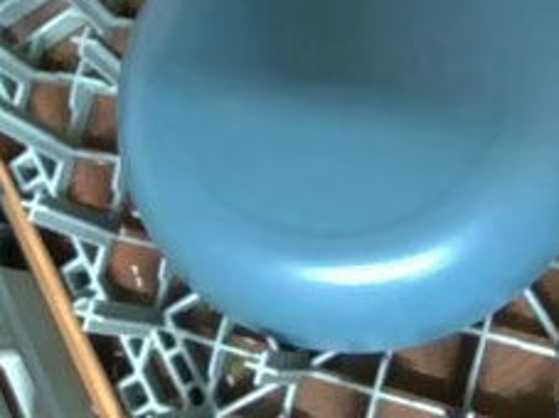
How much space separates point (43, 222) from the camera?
1.254ft

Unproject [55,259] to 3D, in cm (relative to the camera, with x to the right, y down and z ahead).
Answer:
(-11.8, 2.6, 40.8)

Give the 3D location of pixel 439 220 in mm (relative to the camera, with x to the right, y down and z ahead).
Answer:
(54, 4, 284)

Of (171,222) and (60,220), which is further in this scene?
(60,220)

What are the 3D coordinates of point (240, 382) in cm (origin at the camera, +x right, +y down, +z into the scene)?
(-2.0, 8.4, 38.4)

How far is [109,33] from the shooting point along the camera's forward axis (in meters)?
0.426

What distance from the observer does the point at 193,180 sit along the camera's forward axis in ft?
0.987

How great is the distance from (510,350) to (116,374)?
185mm

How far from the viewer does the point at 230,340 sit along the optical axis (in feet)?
1.264

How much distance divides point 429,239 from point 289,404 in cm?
12.3

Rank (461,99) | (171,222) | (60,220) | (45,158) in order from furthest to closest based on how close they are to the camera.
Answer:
(45,158) → (60,220) → (171,222) → (461,99)

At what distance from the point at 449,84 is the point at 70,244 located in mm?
217

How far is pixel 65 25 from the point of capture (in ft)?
1.419

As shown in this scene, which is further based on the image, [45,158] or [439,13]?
[45,158]

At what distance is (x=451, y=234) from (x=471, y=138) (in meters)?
0.034

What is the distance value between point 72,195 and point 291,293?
178 millimetres

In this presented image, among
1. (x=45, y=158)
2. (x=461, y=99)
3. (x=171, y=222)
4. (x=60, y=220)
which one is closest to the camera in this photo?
(x=461, y=99)

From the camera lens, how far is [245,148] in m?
0.297

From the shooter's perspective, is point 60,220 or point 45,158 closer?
point 60,220

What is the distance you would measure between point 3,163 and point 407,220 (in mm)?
242

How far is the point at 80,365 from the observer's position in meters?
0.383

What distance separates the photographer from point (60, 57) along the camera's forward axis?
0.437 meters

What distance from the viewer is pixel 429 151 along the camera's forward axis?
0.285 meters
